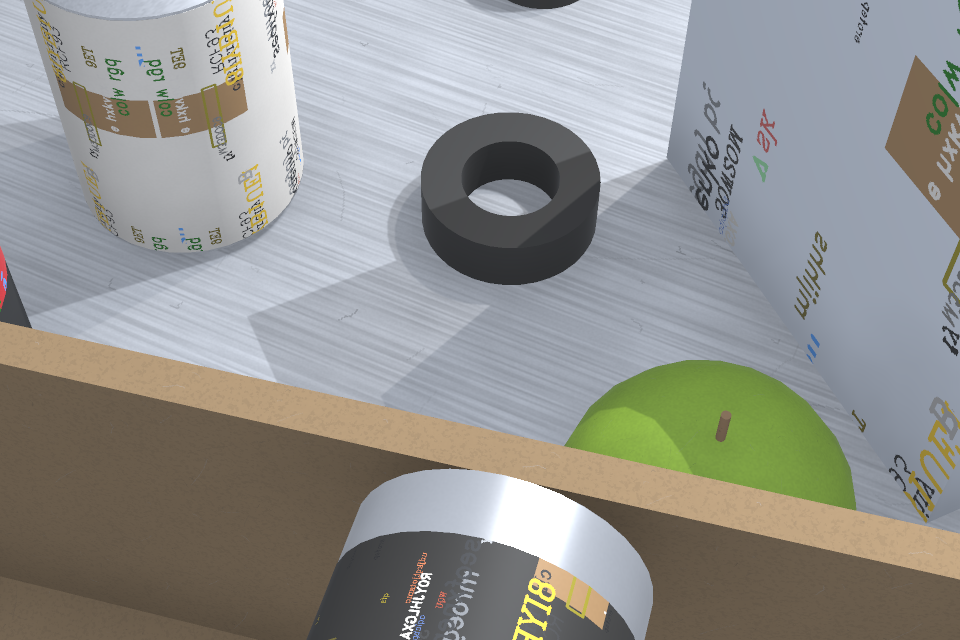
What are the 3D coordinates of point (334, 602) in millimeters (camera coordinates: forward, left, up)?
(286, 27, -53)

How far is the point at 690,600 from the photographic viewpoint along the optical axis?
333 mm

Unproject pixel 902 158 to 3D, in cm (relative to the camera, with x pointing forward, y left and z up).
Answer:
(38.6, -10.7, 4.1)

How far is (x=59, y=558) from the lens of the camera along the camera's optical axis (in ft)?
1.325

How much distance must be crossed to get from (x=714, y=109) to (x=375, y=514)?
8.92 inches

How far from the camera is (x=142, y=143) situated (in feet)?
1.472

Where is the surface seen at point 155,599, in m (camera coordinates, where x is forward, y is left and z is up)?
(0.410, 0.087, -0.075)

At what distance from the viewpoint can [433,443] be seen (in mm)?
315

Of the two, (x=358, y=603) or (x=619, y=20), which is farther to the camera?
(x=619, y=20)

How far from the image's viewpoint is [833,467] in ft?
1.245

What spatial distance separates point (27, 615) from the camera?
0.418 m

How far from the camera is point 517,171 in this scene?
1.682ft

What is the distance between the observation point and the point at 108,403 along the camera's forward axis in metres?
0.328

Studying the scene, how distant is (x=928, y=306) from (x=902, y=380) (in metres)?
0.033

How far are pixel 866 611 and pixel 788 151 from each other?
165 millimetres

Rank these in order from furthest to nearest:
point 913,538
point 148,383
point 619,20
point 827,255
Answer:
point 619,20
point 827,255
point 148,383
point 913,538

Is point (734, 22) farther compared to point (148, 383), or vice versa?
point (734, 22)

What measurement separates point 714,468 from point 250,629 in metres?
0.135

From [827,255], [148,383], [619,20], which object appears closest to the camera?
[148,383]

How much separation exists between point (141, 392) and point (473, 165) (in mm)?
205

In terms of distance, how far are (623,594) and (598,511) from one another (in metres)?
0.026

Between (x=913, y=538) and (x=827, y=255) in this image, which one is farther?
(x=827, y=255)

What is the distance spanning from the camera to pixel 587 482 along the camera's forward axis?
0.310 meters
